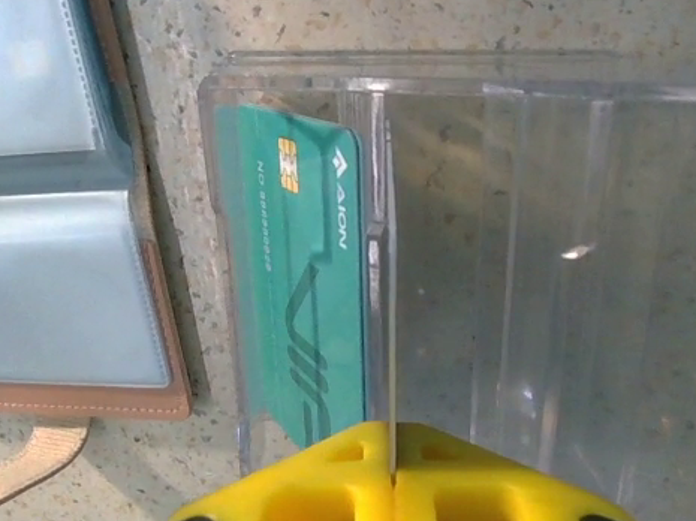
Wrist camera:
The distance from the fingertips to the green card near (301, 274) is 4.5cm.
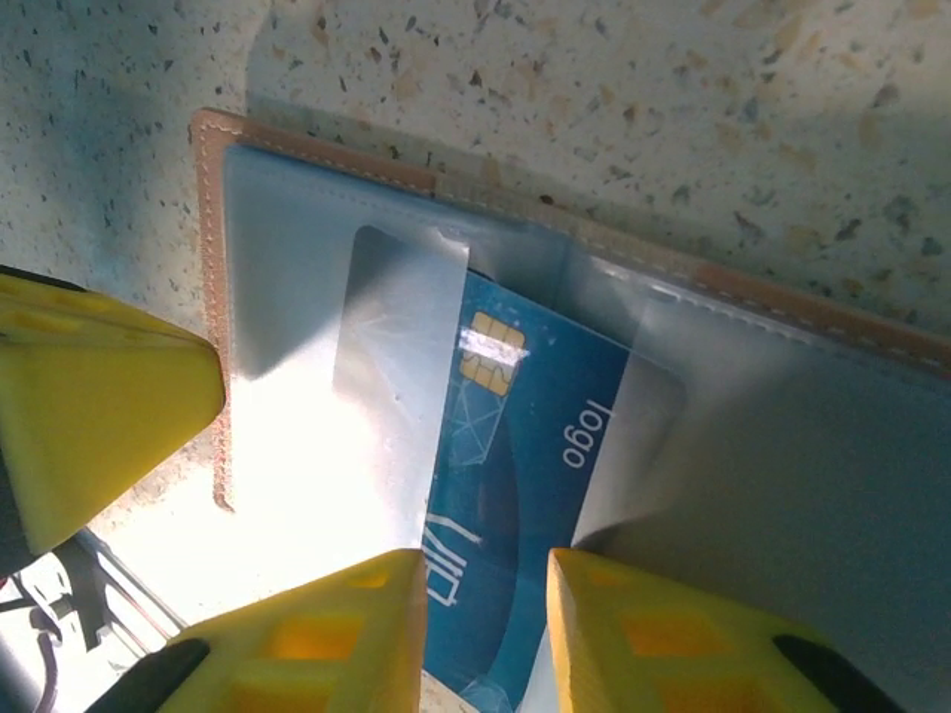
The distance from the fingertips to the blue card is 1.7cm.
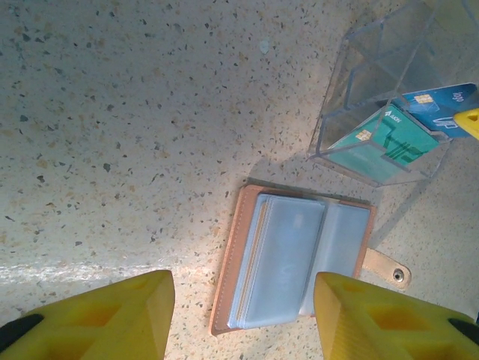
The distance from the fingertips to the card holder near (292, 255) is 12.7cm.
